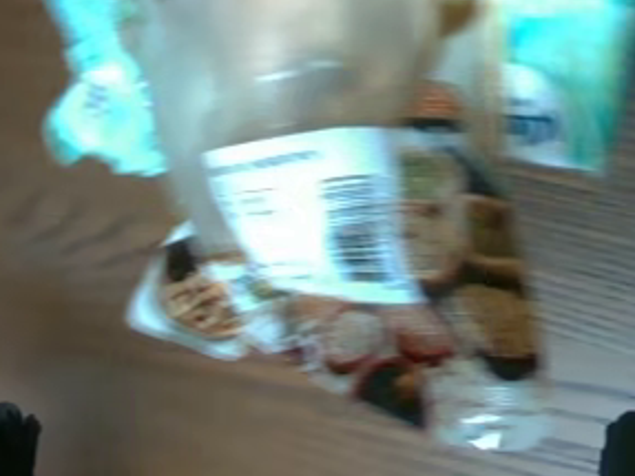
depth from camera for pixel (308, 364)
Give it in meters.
0.176 meters

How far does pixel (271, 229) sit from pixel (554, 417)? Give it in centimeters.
12.2 centimeters

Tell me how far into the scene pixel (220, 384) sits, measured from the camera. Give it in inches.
12.3 inches

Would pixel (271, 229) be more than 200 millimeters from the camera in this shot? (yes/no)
no

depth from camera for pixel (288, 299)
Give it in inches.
6.9 inches

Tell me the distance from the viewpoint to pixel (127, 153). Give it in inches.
10.6 inches

